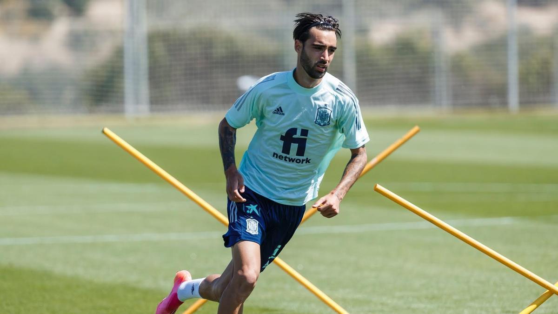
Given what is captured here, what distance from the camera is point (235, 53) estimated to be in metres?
72.1

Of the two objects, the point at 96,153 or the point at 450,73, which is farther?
the point at 450,73

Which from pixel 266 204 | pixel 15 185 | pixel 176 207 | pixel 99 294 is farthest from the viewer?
pixel 15 185

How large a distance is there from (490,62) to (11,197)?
150 feet

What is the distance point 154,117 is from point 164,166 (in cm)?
2782

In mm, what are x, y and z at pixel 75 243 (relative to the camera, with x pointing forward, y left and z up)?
(24000, 2693, -1149)

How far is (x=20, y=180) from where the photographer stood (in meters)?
39.2

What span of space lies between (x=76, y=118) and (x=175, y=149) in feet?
65.9

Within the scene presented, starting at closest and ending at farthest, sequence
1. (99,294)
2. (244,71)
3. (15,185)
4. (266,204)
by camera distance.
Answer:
(266,204)
(99,294)
(15,185)
(244,71)

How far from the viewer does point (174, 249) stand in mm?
23266

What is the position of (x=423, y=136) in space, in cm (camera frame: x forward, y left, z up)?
(5828, -465, 67)

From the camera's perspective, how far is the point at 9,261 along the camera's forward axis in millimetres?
21656

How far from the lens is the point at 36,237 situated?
25.1 m

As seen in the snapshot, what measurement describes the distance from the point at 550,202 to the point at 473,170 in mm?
10200

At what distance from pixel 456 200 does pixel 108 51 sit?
4322 centimetres

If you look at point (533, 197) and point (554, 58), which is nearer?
point (533, 197)

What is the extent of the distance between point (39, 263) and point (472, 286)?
5528mm

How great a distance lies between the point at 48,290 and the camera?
18.4 m

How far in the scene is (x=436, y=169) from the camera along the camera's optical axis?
4187 cm

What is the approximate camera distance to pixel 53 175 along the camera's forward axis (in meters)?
40.7

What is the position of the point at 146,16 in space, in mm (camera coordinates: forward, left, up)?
(74312, 5430, 5725)

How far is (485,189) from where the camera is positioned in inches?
1389

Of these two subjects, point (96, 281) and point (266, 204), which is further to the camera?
point (96, 281)
